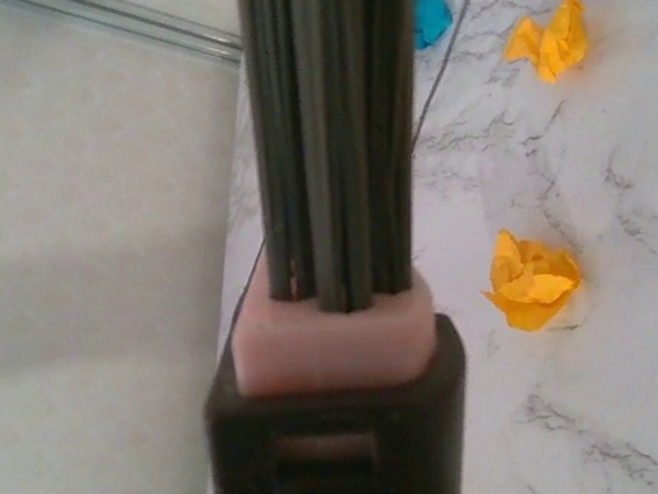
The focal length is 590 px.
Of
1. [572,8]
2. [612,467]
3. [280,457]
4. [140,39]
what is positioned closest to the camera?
[280,457]

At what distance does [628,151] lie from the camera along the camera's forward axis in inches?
9.08

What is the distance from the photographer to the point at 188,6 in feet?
2.601

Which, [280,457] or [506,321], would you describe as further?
[506,321]

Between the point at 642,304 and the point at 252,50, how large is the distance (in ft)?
0.683

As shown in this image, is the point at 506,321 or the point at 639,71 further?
the point at 506,321

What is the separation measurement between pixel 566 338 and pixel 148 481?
645 millimetres

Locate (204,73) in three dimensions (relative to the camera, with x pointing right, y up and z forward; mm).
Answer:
(-176, 244, 859)

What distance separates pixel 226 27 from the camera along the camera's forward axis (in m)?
0.832

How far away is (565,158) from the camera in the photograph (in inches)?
10.25

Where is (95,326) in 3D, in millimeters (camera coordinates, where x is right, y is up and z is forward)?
(-291, -100, 740)

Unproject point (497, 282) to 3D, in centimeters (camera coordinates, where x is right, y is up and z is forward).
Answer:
(7.7, -1.6, 26.7)

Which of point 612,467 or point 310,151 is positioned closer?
point 310,151

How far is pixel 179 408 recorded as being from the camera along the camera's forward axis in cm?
76.6

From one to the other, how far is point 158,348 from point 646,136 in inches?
26.16

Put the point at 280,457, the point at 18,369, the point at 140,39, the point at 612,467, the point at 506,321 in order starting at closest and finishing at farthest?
the point at 280,457, the point at 612,467, the point at 506,321, the point at 18,369, the point at 140,39

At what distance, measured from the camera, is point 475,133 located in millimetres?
323

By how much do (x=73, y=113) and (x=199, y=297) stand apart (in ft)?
0.927

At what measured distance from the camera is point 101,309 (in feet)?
2.449

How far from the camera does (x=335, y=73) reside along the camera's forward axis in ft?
0.153

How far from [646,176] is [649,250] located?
2.8cm

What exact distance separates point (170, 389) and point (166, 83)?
0.414 meters

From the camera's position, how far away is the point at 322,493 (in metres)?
0.046
